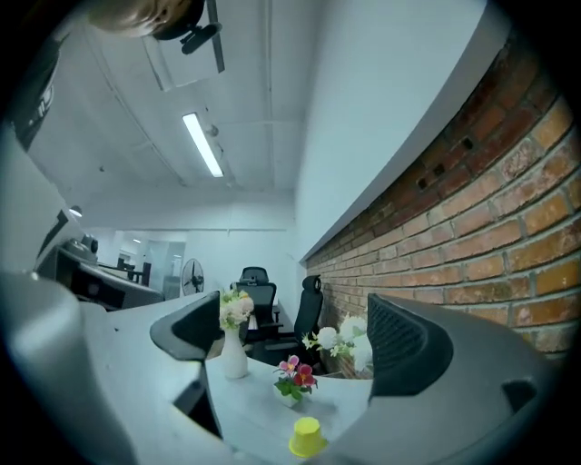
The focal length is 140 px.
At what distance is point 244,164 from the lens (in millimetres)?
2537

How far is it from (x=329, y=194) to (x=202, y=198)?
3358 mm

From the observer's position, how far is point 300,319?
48.78 inches

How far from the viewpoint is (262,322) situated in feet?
4.353

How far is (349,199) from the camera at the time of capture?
60.3cm

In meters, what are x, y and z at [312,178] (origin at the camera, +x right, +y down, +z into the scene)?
(0.217, -0.505, 1.302)

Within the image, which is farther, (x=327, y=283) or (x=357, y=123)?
(x=327, y=283)

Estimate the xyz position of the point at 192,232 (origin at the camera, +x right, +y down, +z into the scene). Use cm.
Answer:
(-227.6, 8.1, 276.8)

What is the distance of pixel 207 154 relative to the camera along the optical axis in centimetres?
181.2

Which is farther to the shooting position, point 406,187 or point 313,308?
point 313,308

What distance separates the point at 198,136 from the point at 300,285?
2.905 meters

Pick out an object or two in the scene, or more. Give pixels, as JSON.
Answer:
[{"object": "yellow cup", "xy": [308, 438]}]

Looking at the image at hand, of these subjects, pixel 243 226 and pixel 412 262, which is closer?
pixel 412 262

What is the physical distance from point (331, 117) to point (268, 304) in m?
1.808

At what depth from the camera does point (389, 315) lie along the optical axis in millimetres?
73

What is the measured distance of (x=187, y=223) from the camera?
282.0 cm

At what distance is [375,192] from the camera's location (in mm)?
491

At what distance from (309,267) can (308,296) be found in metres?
0.965
